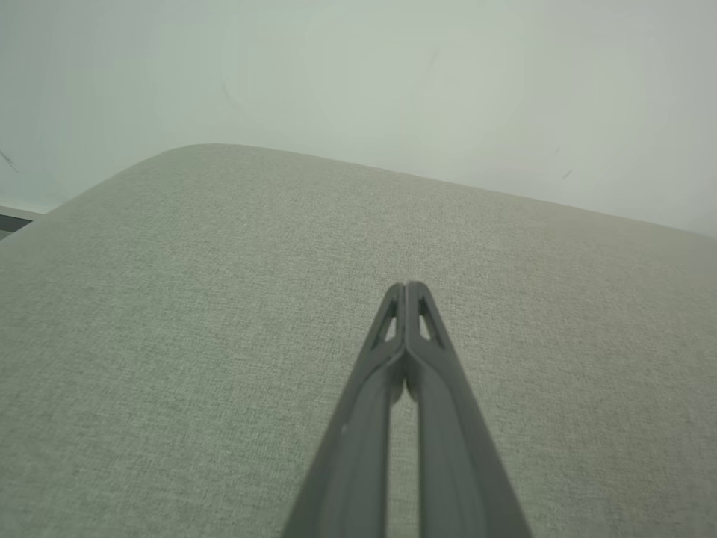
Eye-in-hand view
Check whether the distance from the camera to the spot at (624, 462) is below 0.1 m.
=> No.
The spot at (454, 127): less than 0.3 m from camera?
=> No.
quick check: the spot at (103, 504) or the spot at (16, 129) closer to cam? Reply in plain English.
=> Should be the spot at (103, 504).
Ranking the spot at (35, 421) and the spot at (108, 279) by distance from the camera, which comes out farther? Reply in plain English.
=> The spot at (108, 279) sits farther back.
